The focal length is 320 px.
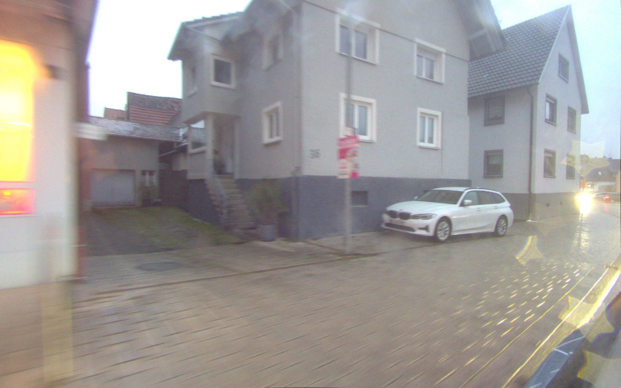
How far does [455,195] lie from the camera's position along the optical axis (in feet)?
29.3

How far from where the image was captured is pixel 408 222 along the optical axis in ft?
27.8

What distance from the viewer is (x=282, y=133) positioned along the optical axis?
9668mm

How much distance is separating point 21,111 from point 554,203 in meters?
21.3

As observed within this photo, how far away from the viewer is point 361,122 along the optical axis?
1011 cm

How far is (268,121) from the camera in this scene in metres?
10.8

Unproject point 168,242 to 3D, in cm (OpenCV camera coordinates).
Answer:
(-376, 139, 878)

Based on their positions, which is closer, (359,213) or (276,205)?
(276,205)

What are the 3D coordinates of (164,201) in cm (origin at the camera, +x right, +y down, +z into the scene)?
(-860, 66, 1953)

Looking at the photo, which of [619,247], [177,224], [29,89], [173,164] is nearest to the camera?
[29,89]

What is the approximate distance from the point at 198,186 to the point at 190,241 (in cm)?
479

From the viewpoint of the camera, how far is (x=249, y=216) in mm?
11434

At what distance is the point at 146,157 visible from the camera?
1915 cm

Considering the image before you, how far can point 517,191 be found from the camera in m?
16.5

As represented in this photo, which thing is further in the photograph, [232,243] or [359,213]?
[359,213]

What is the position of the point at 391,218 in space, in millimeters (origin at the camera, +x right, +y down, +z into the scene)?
(2364, 748, 8861)

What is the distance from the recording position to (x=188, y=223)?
1241 centimetres

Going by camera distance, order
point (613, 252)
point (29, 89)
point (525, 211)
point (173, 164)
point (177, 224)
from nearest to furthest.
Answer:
point (29, 89)
point (613, 252)
point (177, 224)
point (525, 211)
point (173, 164)

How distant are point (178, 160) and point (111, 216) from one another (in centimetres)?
675

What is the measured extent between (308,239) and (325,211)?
0.92 m

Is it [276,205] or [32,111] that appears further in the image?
[276,205]

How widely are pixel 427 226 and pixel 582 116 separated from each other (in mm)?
19595

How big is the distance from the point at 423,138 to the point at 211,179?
7872 mm
